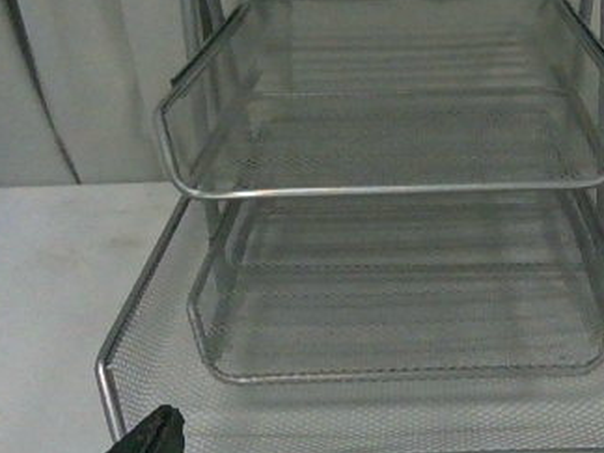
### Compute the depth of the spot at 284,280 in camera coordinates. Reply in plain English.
23.7 inches, roughly.

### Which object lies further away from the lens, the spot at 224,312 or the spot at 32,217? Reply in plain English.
The spot at 32,217 is the more distant one.

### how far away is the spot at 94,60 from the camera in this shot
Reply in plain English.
Approximately 28.0 inches.

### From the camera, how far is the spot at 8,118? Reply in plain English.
The depth is 29.2 inches.

